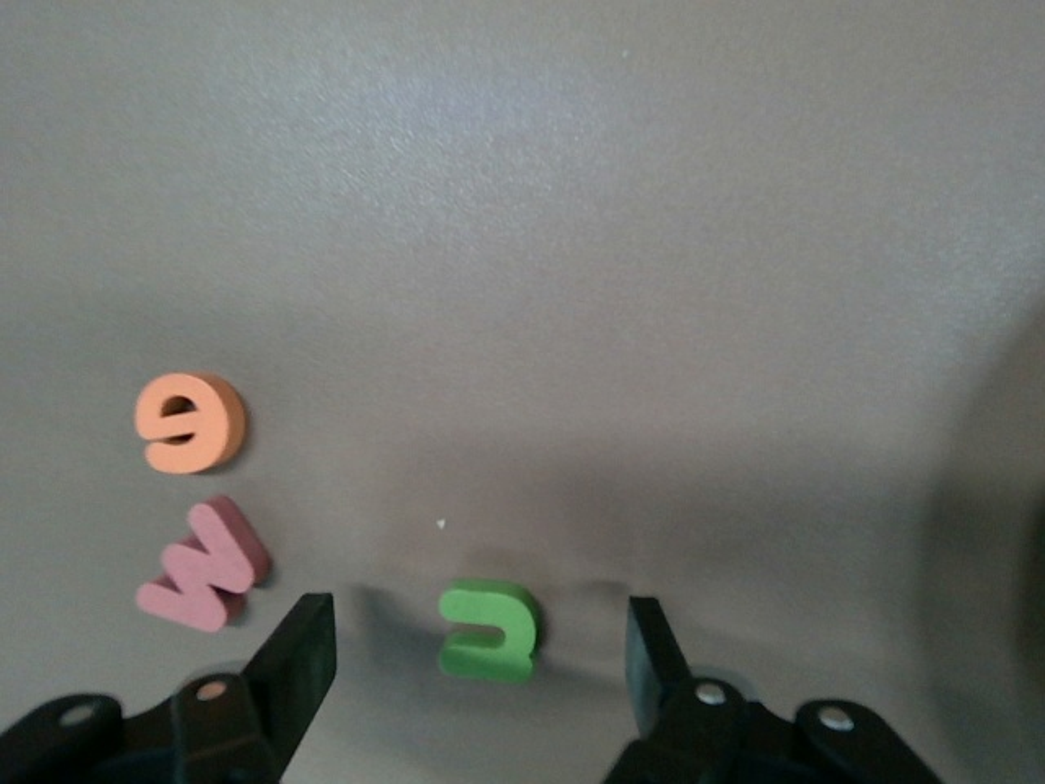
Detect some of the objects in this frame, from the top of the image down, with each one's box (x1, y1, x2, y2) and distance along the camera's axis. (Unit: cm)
1. orange foam letter: [136, 372, 247, 474]; 15.9 cm
2. pink foam letter: [136, 497, 271, 632]; 16.4 cm
3. green foam letter: [439, 580, 539, 683]; 15.6 cm

